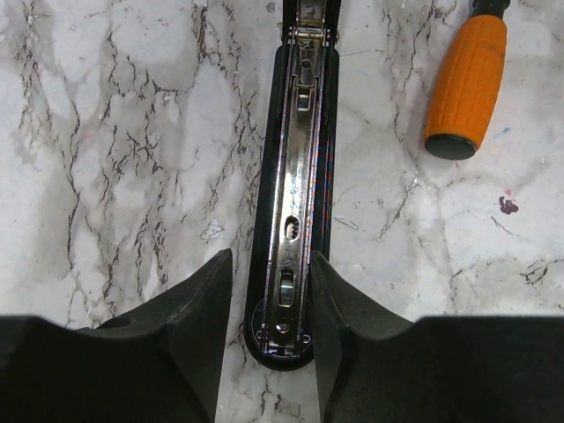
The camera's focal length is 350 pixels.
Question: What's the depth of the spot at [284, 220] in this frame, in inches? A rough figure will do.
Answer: Approximately 6 inches

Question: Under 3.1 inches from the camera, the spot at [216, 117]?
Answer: No

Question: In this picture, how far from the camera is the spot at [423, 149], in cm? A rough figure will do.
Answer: Approximately 17 centimeters

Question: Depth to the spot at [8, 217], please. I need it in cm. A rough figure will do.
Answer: Approximately 17 centimeters

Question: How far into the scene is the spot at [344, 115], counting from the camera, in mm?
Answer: Approximately 171 millimeters

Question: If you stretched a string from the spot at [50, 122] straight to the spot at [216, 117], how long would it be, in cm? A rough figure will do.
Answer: Approximately 9 centimeters

